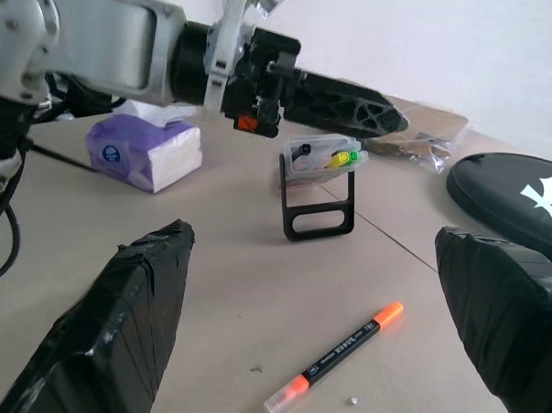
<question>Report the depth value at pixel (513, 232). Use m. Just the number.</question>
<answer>0.372</answer>
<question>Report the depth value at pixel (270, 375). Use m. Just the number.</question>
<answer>0.247</answer>
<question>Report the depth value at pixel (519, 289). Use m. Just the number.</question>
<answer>0.065</answer>
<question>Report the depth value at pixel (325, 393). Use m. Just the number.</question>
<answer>0.237</answer>
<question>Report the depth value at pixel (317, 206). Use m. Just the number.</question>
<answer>0.355</answer>
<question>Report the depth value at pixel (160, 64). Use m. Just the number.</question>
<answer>0.199</answer>
